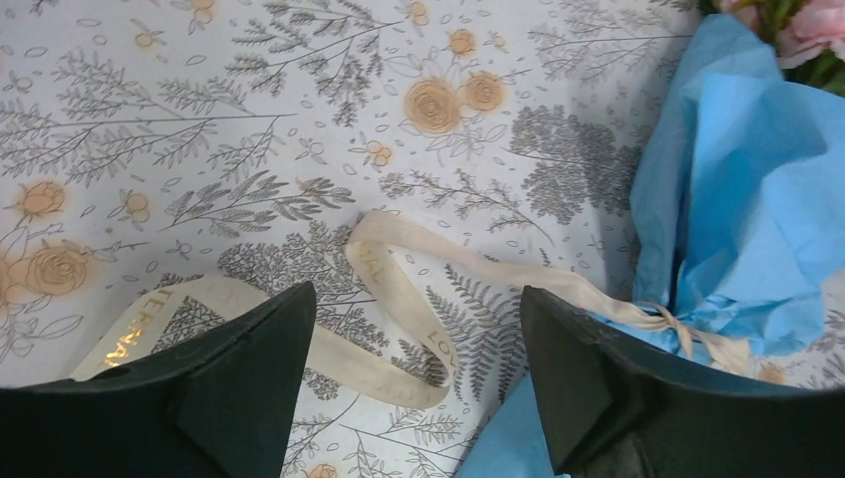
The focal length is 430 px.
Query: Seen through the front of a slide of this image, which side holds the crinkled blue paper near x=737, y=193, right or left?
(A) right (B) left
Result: A
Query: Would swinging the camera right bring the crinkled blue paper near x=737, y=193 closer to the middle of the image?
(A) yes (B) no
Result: A
